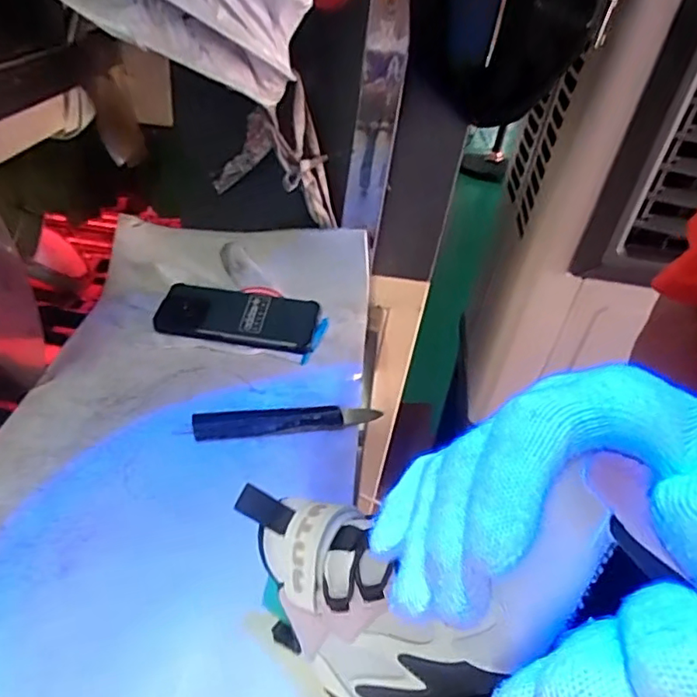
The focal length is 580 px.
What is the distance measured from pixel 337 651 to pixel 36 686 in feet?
0.60

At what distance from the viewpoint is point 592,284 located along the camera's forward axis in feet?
2.55

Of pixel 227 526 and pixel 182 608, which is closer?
pixel 182 608

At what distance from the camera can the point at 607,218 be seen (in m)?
0.73

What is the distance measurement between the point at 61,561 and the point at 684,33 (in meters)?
0.72

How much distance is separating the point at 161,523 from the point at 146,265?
34.4 centimetres

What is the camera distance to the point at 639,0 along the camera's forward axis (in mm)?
614

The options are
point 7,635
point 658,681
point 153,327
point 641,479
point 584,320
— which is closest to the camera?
point 658,681

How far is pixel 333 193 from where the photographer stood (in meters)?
0.61

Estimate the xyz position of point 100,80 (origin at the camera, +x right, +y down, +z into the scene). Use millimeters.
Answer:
(-235, -247, 552)

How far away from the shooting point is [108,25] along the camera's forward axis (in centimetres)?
37.5

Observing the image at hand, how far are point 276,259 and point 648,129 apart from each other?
16.15 inches

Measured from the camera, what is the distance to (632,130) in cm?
67.9

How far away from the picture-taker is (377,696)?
0.26m

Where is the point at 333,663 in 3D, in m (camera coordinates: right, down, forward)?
(-0.008, 0.158, 0.270)

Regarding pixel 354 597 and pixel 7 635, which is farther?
pixel 7 635

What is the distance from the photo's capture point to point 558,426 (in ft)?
0.62

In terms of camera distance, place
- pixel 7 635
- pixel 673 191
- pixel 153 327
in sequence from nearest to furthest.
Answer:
pixel 7 635 < pixel 153 327 < pixel 673 191

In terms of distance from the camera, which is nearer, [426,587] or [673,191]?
[426,587]

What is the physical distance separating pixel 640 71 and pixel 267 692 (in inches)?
26.18

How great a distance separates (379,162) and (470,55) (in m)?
0.12

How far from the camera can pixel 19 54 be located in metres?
0.43

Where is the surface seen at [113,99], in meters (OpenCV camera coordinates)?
(-0.234, -0.240, 0.578)
